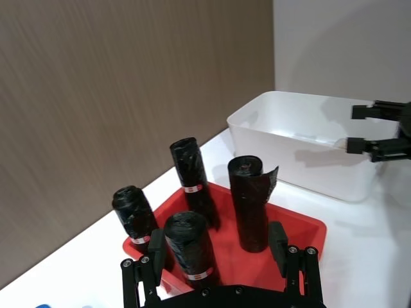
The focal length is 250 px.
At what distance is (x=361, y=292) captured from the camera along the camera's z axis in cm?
32.1

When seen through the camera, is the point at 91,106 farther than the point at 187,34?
No

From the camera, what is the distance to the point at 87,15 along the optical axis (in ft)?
1.35

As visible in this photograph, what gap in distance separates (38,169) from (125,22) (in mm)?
301

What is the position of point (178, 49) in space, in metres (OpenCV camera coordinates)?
(-0.062, -0.226, 0.563)

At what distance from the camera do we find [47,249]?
1.524 ft

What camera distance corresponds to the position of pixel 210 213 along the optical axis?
43.7 centimetres

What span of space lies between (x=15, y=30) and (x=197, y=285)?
1.374 feet

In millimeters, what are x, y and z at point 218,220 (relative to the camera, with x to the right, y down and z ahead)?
(21, 126, 454)

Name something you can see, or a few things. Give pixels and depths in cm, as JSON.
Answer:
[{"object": "white box", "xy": [302, 142], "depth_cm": 43.0}]

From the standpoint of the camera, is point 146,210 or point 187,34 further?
point 187,34

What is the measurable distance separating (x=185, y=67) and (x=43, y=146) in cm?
33.7

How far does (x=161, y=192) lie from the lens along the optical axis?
56.9 cm

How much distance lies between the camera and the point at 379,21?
0.62m

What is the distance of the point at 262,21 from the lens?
2.476 ft

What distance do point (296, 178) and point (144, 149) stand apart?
32.8cm

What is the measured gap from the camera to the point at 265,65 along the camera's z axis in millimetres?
830

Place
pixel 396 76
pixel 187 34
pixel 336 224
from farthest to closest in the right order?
pixel 396 76 → pixel 187 34 → pixel 336 224
